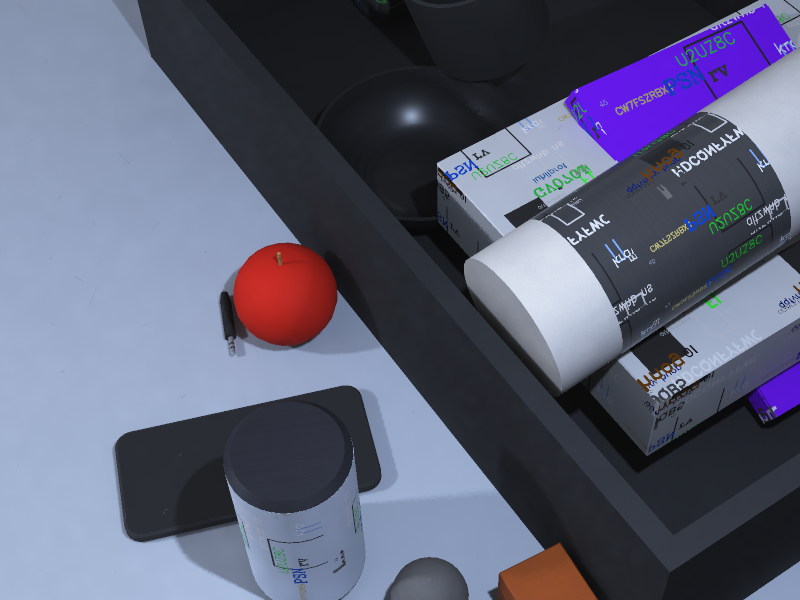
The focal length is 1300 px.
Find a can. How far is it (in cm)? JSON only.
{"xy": [297, 500], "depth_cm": 63.8}
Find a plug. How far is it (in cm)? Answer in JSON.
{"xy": [228, 320], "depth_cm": 85.1}
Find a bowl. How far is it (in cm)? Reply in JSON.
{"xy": [412, 132], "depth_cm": 94.7}
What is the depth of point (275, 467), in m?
0.650
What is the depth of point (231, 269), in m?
0.886
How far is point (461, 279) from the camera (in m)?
0.871
